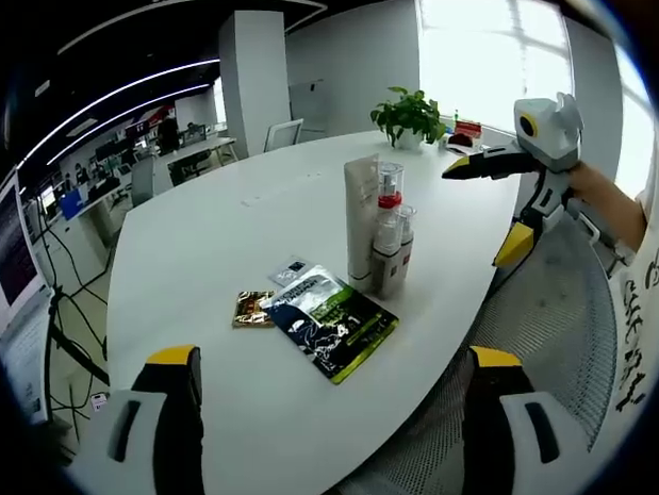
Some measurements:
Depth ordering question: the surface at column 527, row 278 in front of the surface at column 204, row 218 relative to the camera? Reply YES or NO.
YES
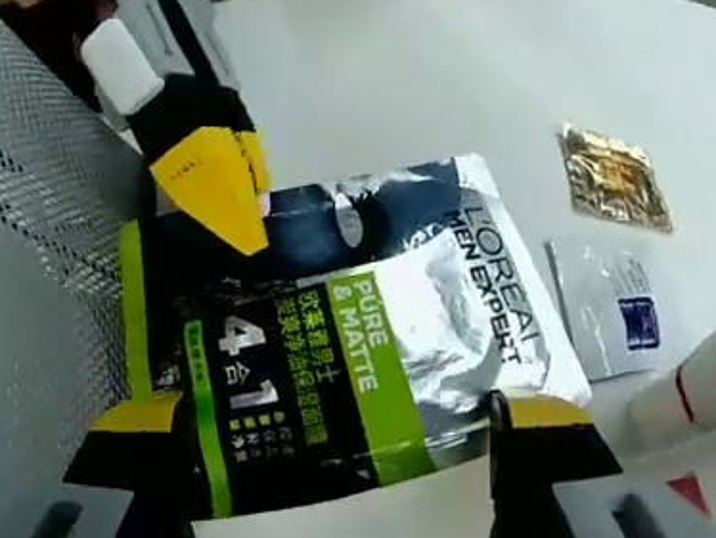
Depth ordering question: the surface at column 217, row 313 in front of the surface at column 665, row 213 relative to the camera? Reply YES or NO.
YES
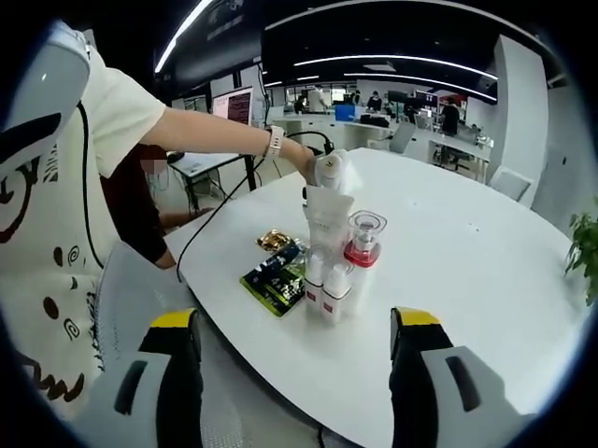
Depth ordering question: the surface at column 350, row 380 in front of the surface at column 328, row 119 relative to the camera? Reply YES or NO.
YES
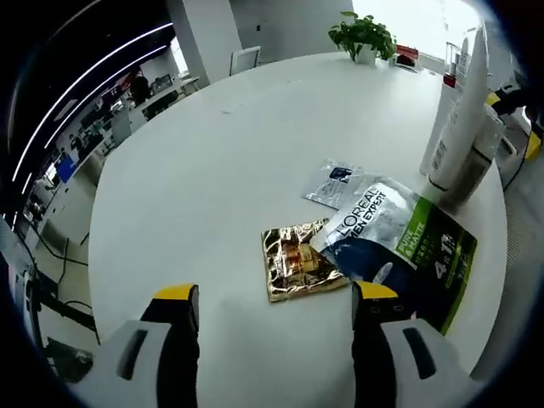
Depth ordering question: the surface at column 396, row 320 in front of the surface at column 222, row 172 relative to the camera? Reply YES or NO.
YES
